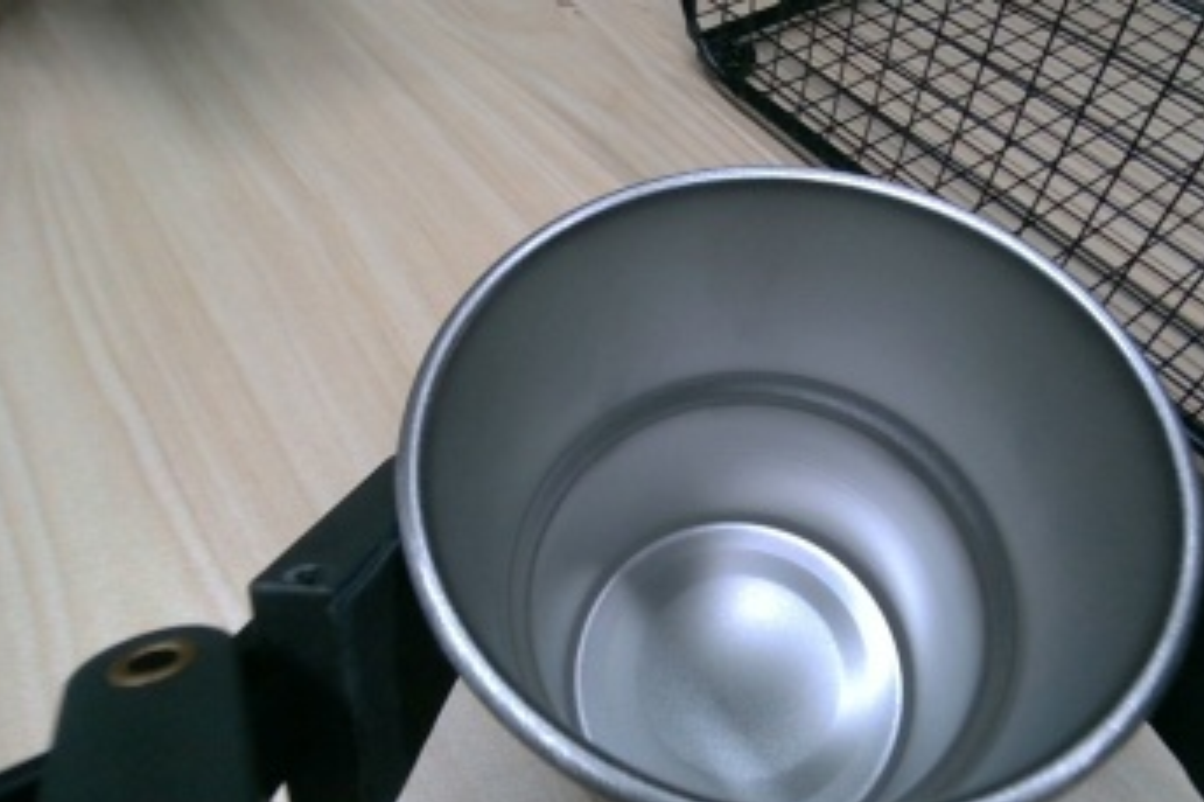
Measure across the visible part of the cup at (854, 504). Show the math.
Real size ≈ 6.8 cm
Endpoints: (400, 504), (1202, 504)
Apparent size = 1202 - 400 = 802 px
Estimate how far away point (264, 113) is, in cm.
24.2
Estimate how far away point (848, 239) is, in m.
0.089
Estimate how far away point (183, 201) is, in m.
0.217
